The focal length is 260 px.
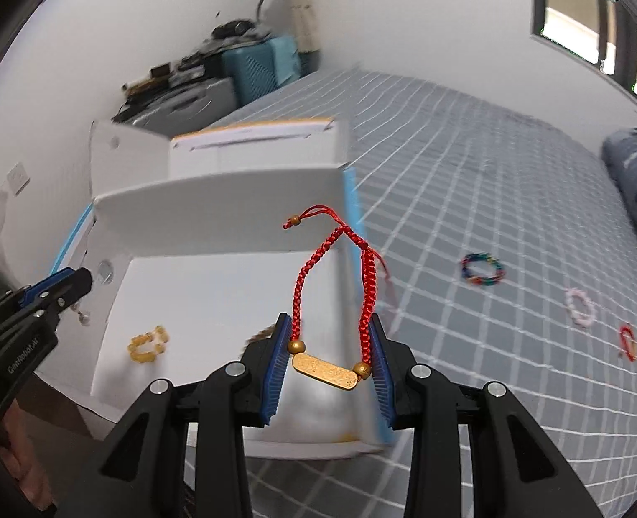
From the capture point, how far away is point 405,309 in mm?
266

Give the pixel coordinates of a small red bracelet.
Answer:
[628,342]

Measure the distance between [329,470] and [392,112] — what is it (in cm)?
87.5

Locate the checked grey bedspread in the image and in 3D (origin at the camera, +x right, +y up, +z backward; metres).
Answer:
(471,195), at (0.291, 0.122, -0.420)

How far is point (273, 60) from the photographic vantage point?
83.8 centimetres

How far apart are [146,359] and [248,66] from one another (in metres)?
1.022

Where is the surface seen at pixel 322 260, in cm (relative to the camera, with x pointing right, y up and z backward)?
(0.5, -0.2, -31.4)

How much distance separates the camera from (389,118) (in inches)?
26.82

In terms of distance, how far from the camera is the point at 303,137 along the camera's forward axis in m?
0.437

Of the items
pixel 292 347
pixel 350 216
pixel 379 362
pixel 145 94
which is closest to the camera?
pixel 379 362

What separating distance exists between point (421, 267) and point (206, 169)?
420 millimetres

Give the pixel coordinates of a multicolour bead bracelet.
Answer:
(482, 269)

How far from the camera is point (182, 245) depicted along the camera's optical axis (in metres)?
0.313

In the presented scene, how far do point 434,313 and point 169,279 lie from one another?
333 millimetres

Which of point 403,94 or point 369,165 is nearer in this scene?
point 369,165

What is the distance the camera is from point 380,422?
10.3 centimetres

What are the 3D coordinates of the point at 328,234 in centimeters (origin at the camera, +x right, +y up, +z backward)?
(1.2, 2.9, -30.1)

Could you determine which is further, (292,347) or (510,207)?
(510,207)

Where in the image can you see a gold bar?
(324, 369)

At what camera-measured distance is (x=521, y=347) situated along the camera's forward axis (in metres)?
0.216

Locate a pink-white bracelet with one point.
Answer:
[580,307]

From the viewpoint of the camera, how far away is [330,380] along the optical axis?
3.98 inches
